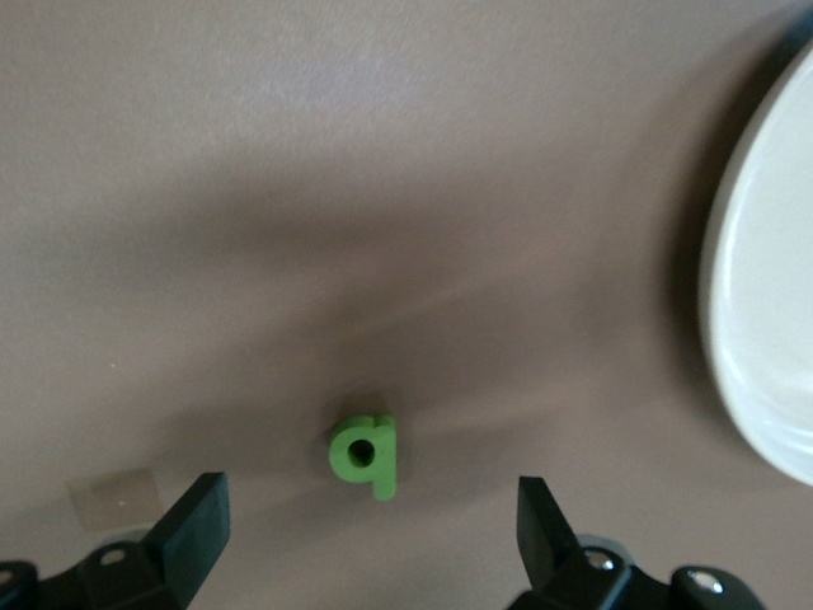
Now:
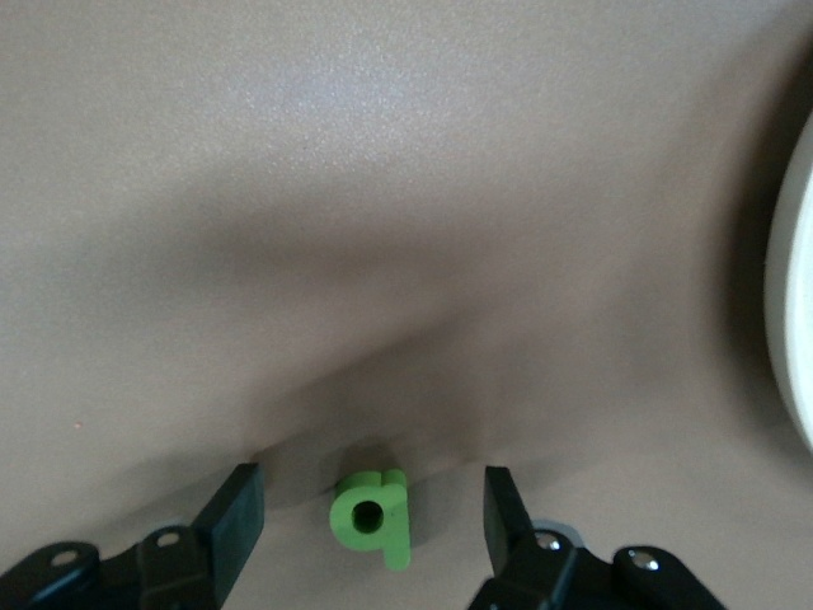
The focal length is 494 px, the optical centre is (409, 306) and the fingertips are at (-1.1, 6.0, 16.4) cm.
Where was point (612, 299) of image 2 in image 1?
[576, 278]
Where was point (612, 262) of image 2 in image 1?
[578, 247]
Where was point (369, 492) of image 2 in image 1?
[364, 433]
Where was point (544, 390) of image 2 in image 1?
[516, 354]
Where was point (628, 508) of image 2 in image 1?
[580, 458]
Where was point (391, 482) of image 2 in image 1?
[383, 425]
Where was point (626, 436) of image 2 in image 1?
[582, 395]
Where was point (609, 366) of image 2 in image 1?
[570, 335]
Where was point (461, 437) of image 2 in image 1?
[445, 390]
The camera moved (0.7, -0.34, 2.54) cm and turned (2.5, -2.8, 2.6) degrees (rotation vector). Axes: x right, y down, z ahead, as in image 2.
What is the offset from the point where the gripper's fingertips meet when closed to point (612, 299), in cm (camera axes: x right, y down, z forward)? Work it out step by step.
In image 1: (576, 278)
Lens distortion: small
Without the rotation = (576, 278) rotated by (-2.5, 2.8, -2.6) degrees = (602, 291)
Shift in x = 602 − 612 = -10 px
Pixels from centre = 602 − 409 = 193 px
Depth = (focal length × move right − pixels from centre × move ahead) / shift = (494 × 0.7 − 193 × 2.54) / (-10) = (345.8 − 490.22) / (-10) = -144.42 / (-10) = 14.4 cm
Right of the camera = (x − centre x) × depth / focal length = (612 − 409) × 14.4 / 494 = 5.9 cm
Down from the camera = (y − centre y) × depth / focal length = (299 − 306) × 14.4 / 494 = -0.2 cm
Offset = (right, down, depth) − fingertips = (5.9, -0.2, 14.4) − (-1.1, 6.0, 16.4) = (7.0, -6.2, -2.0) cm
Would closing now pinch that exact spot? no
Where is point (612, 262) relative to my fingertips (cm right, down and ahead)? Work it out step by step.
In image 1: (578, 247)
Lens distortion: small
Without the rotation = (578, 247) rotated by (-2.5, 2.8, -2.6) degrees = (602, 260)
Shift in x = 602 − 612 = -10 px
Pixels from centre = 602 − 409 = 193 px
Depth = (focal length × move right − pixels from centre × move ahead) / shift = (494 × 0.7 − 193 × 2.54) / (-10) = (345.8 − 490.22) / (-10) = -144.42 / (-10) = 14.4 cm
Right of the camera = (x − centre x) × depth / focal length = (612 − 409) × 14.4 / 494 = 5.9 cm
Down from the camera = (y − centre y) × depth / focal length = (262 − 306) × 14.4 / 494 = -1.3 cm
Offset = (right, down, depth) − fingertips = (5.9, -1.3, 14.4) − (-1.1, 6.0, 16.4) = (7.0, -7.3, -2.0) cm
Would closing now pinch that exact spot? no
